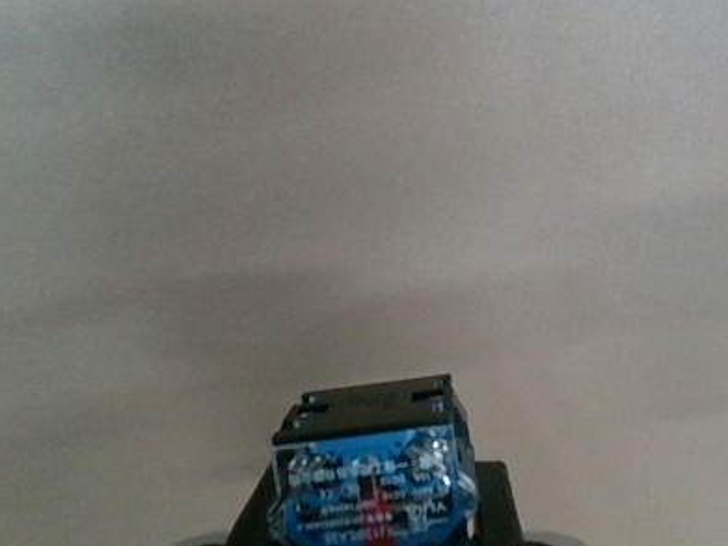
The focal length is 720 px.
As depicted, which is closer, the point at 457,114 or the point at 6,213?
the point at 457,114

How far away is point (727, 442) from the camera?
0.25 m

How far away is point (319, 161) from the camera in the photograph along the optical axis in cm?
22.2

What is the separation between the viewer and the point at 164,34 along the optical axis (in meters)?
0.21

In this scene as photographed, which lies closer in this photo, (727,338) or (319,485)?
(319,485)

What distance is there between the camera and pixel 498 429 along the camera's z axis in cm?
25.8

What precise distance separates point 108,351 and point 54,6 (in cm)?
11.3

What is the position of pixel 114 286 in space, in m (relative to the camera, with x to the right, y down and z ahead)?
(-0.081, 0.004, 0.247)

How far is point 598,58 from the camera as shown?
0.658 feet

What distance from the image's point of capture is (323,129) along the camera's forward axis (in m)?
0.22

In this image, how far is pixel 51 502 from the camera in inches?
11.36

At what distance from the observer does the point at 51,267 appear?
0.806ft

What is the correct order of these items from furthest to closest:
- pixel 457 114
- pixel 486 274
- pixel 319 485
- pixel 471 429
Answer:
pixel 471 429
pixel 486 274
pixel 457 114
pixel 319 485

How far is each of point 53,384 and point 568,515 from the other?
19.4 centimetres

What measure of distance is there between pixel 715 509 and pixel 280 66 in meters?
0.23

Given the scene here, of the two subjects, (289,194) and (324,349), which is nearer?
(289,194)

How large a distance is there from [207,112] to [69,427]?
5.14 inches

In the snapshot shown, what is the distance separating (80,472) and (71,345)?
5.5cm

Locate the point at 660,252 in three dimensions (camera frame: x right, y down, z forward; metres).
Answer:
(0.096, -0.007, 0.224)

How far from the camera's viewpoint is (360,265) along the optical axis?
9.27 inches

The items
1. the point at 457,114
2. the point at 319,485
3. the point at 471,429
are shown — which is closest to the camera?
the point at 319,485

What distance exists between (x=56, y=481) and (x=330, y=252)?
0.14 m

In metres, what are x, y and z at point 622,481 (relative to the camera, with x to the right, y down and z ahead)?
(0.096, 0.077, 0.263)
